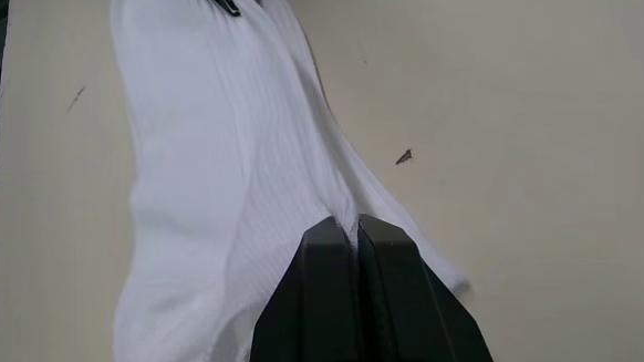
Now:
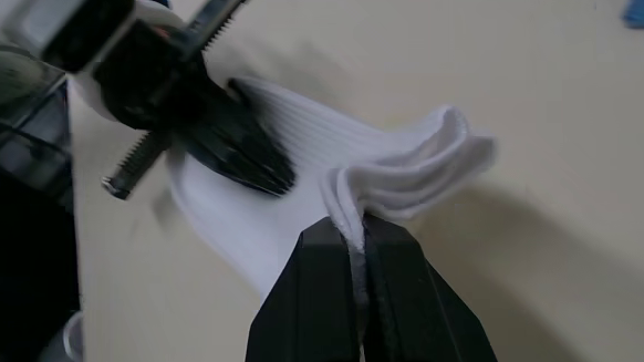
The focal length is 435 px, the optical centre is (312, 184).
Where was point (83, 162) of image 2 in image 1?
[26, 0]
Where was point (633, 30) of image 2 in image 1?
out of view
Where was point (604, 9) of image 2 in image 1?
out of view
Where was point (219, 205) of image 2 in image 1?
[197, 108]
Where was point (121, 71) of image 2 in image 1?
out of view
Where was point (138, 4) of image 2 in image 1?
out of view
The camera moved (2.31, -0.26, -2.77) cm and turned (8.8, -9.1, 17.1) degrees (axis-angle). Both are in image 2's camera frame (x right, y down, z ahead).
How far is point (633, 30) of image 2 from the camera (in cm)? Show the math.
Same point in image 1: out of view, so can't triangulate
Depth ≈ 14.7 cm
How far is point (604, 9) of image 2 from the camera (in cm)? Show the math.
Same point in image 1: out of view, so can't triangulate
Depth ≈ 15.6 cm
